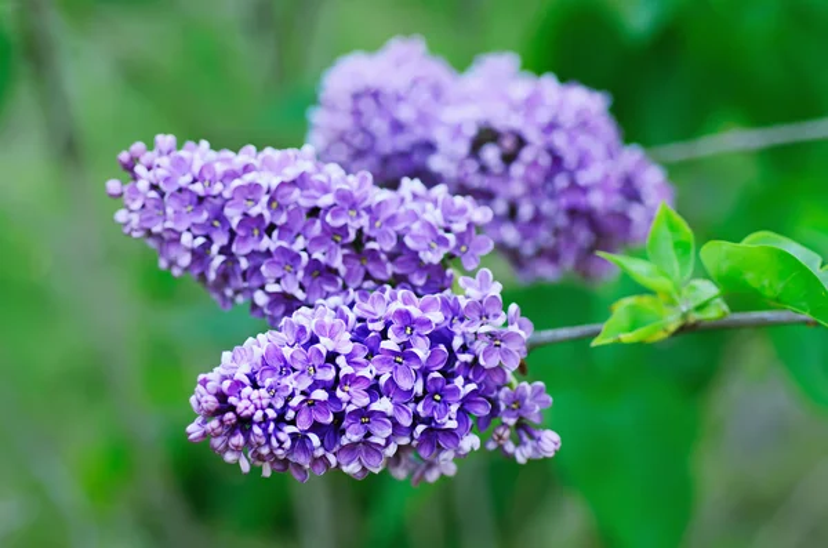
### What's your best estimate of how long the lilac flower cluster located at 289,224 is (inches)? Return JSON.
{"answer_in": 4.7}

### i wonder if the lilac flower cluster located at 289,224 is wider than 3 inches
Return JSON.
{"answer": false}

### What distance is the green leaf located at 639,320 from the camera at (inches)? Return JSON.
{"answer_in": 18.3}

